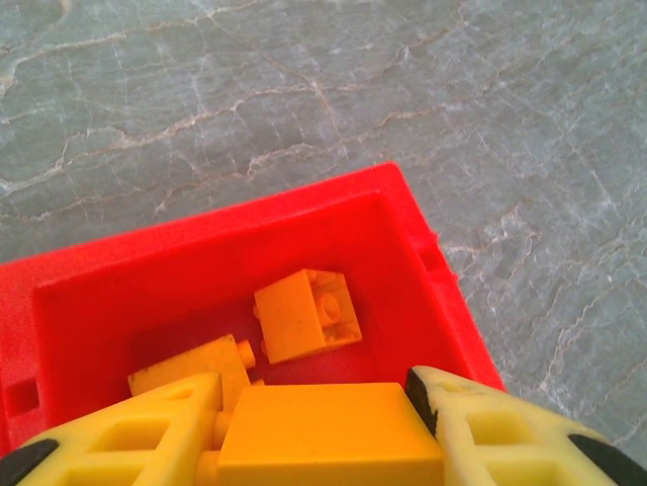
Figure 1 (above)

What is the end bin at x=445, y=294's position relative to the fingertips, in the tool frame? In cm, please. Looks like 3.5 cm right, 0.8 cm up and 3.0 cm forward.
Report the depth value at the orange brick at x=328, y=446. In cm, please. Roughly 6.1 cm.
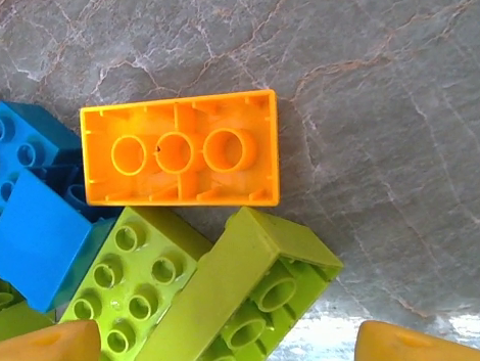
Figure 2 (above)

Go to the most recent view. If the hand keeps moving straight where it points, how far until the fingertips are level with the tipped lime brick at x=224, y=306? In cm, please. Looks like 1.4 cm.
